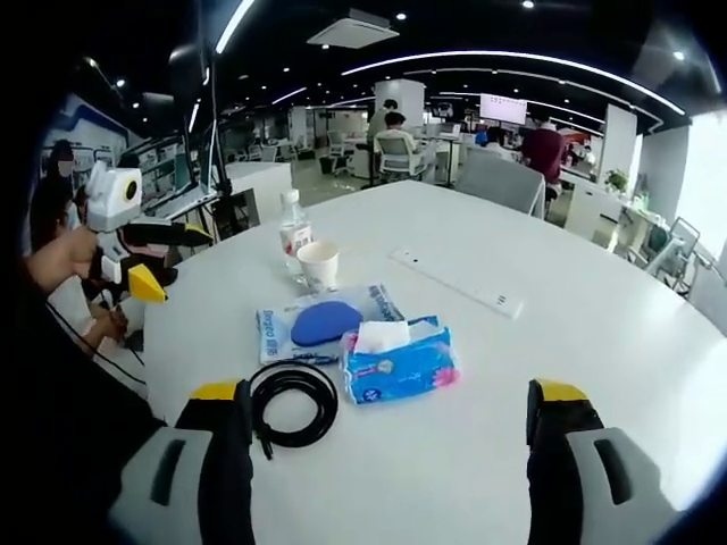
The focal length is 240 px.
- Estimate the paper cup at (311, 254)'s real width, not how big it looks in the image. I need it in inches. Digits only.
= 2.5
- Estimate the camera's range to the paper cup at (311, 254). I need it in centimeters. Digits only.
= 41.6
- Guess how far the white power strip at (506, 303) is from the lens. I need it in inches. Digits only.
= 16.0
